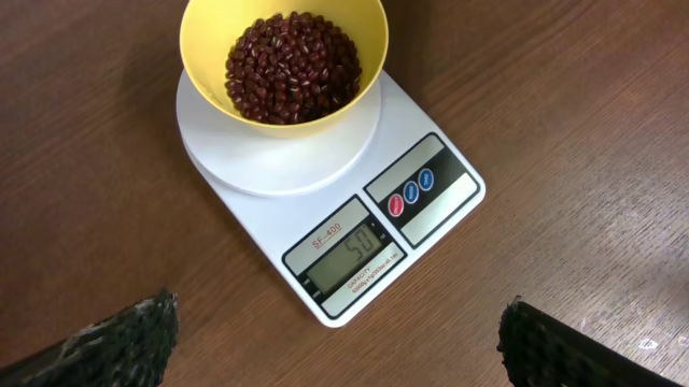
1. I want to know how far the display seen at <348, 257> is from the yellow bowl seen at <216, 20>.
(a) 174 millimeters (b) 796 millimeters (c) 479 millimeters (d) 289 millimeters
(a)
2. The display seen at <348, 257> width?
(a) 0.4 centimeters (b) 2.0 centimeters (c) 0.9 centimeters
(b)
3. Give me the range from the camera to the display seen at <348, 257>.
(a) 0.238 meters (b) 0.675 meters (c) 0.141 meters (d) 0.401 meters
(a)
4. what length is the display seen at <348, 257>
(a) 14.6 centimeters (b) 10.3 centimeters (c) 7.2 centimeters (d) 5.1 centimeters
(d)
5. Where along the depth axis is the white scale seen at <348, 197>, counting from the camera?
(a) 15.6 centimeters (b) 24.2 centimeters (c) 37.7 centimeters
(b)
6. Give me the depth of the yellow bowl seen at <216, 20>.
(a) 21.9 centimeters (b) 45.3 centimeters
(a)
